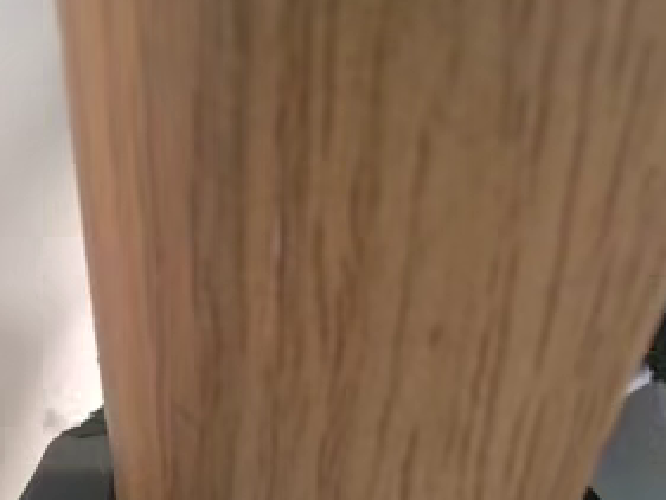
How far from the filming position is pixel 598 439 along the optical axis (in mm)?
57

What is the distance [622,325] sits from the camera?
54mm

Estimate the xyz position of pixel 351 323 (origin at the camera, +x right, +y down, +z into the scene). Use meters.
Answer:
(0.001, 0.004, 0.051)

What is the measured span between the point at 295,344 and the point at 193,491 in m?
0.012

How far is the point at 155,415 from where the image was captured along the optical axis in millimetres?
54

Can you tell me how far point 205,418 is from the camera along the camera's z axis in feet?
0.173

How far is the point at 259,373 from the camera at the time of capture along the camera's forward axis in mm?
51

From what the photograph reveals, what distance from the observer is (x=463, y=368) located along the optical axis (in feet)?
0.173

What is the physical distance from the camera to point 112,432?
0.058 m

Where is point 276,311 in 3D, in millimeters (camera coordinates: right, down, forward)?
(-3, 3, 50)

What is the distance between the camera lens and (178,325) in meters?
0.051

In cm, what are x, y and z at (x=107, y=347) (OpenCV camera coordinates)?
(-1.4, 0.6, 5.5)

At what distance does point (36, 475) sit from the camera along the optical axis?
0.071 metres
